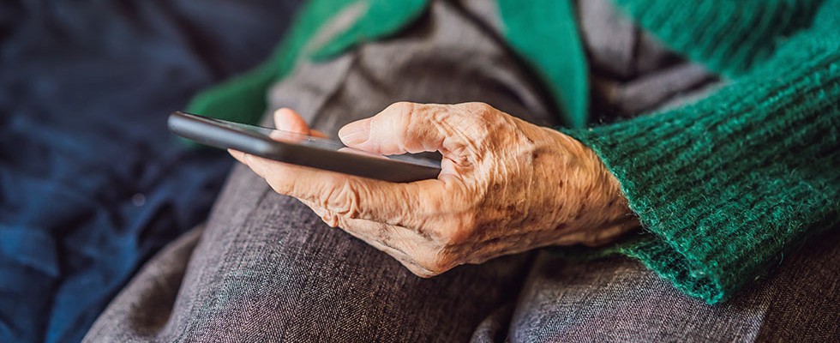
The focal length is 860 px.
If I'm looking through this camera, how far away is the black smartphone at x=299, y=150? Use centimeters. Just the number.
Answer: 35.6
